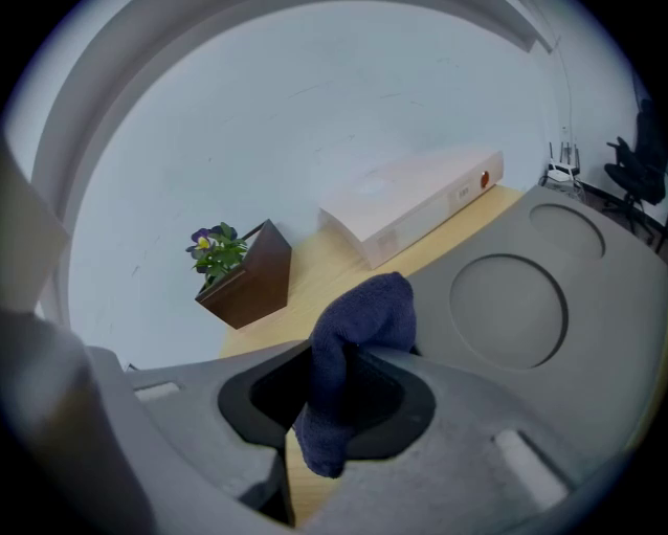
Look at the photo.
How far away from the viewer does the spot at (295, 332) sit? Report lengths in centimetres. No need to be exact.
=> 20 cm
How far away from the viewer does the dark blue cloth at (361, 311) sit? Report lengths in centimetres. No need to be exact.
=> 10 cm
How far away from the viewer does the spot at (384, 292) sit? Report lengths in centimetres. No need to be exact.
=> 10 cm
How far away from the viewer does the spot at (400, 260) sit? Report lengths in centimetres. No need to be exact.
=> 20 cm
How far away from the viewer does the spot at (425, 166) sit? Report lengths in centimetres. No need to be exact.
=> 23 cm
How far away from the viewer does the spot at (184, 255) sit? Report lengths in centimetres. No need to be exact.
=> 34 cm
